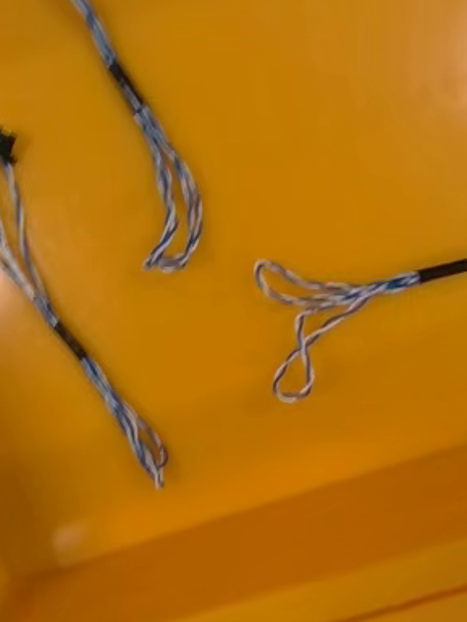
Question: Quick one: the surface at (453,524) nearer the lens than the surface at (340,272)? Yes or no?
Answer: yes

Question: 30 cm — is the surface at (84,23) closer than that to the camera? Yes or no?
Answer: yes

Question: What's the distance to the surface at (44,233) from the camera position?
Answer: Somewhere near 25.1 cm.

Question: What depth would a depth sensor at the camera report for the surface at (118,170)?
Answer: Around 25.0 cm.

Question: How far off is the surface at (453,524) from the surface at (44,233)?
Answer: The distance is about 18.2 cm.

